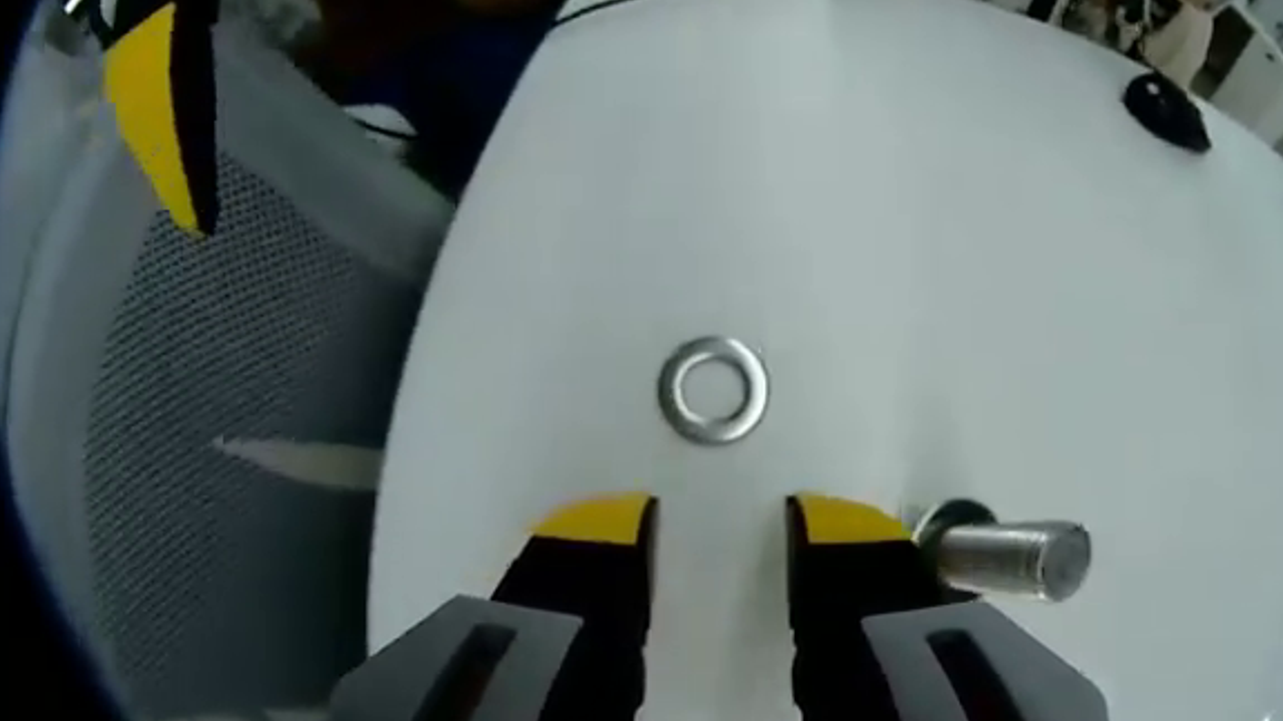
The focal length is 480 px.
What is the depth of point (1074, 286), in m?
0.167
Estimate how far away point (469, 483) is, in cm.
14.2
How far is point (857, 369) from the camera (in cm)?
15.7
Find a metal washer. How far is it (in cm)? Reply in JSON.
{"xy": [710, 349], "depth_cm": 16.2}
